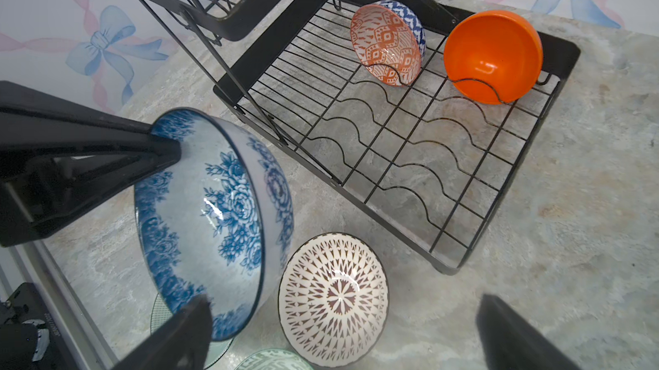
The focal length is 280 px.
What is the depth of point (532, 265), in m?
0.297
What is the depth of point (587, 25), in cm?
40.3
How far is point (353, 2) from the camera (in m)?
0.497
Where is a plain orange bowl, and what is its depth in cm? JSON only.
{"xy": [492, 48], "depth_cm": 34.7}
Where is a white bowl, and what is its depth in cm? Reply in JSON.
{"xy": [215, 221], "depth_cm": 20.0}
